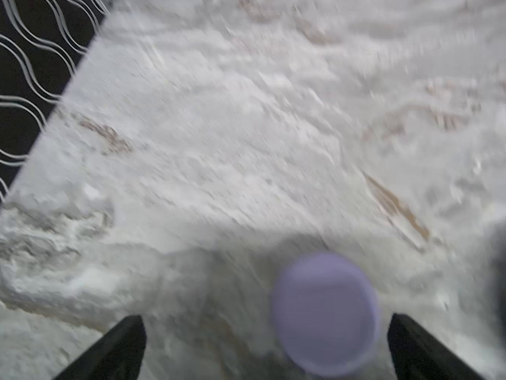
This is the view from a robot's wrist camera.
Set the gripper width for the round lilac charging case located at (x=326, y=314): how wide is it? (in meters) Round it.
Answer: Roughly 0.05 m.
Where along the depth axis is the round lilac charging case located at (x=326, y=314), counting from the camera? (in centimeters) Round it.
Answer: Approximately 12 cm.
